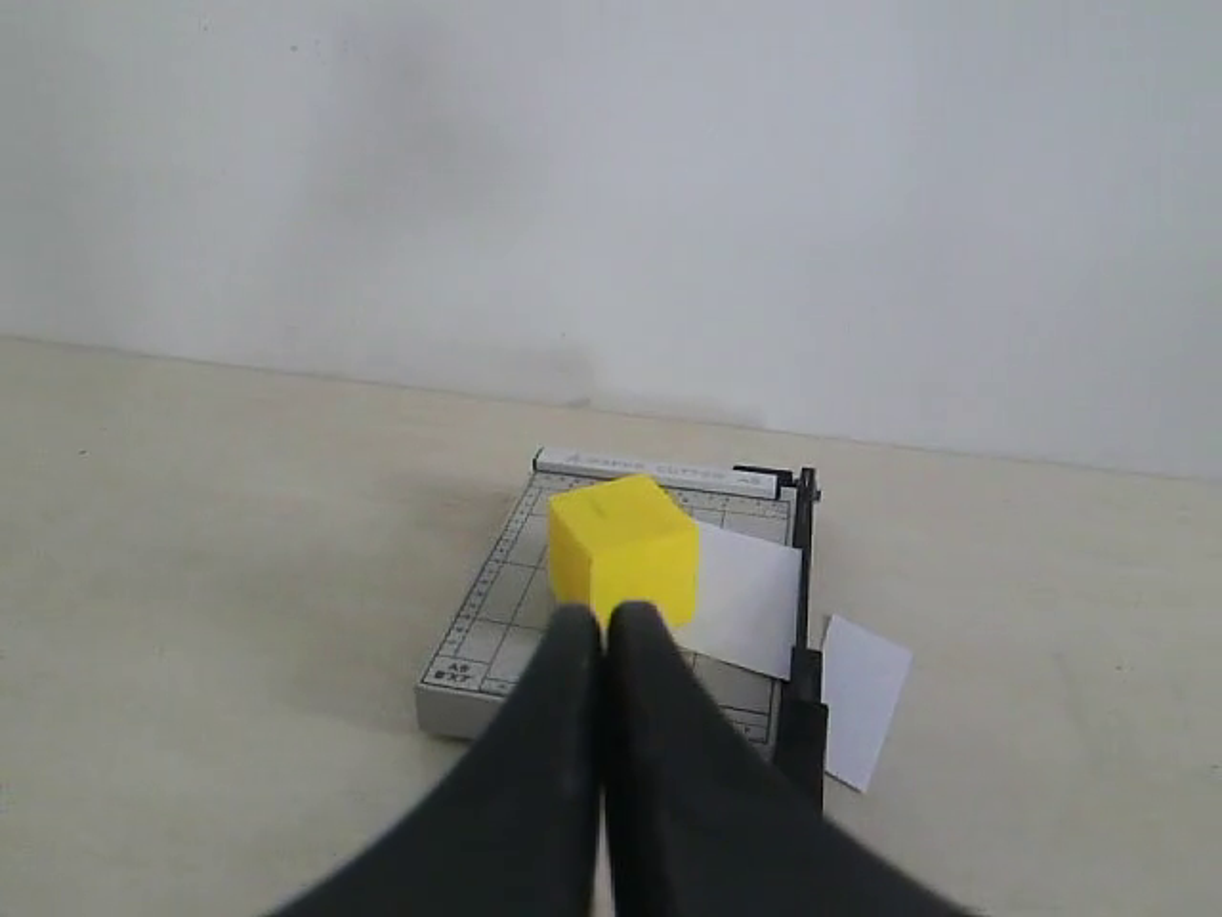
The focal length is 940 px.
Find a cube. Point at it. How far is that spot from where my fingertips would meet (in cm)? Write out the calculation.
Where the fingertips would meet: pixel (603, 668), depth: about 12.0 cm
Cube: pixel (621, 543), depth: about 46.9 cm
Ahead = object depth - fingertip depth = 46.9 - 12.0 = 34.9 cm
Right of the fingertips: about 0.7 cm
Down from the fingertips: about 3.1 cm
Total distance = sqrt(ahead^2 + right^2 + down^2) = sqrt(34.9^2 + 0.7^2 + 3.1^2) = 35.0 cm
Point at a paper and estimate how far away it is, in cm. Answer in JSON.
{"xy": [867, 667], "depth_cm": 53.1}
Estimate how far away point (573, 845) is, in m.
0.069
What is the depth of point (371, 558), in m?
0.623
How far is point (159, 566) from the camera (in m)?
0.620
